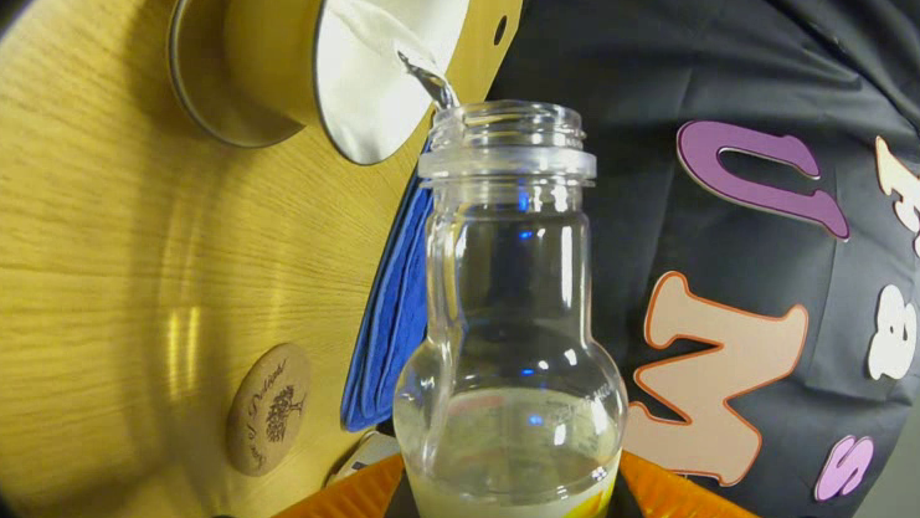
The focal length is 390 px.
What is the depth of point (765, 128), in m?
0.553
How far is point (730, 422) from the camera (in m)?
0.532
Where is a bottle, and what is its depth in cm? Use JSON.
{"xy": [510, 386], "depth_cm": 8.0}
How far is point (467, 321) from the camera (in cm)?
8.4
